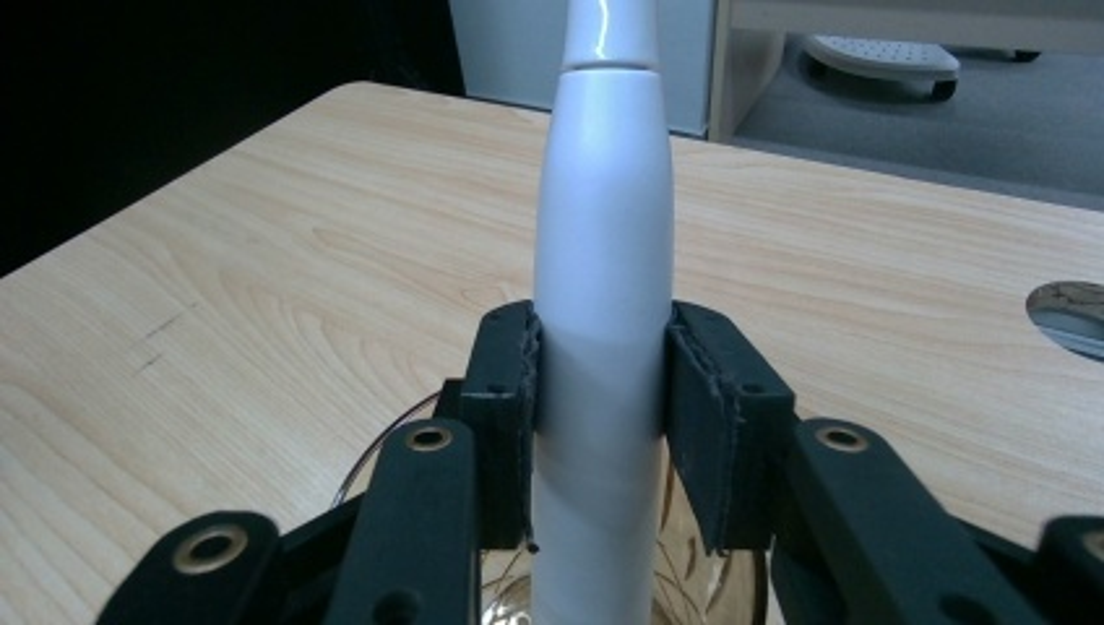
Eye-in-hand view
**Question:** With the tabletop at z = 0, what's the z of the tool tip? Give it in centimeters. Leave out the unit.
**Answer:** 10.9

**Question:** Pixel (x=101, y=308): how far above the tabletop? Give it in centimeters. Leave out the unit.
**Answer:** 0.0

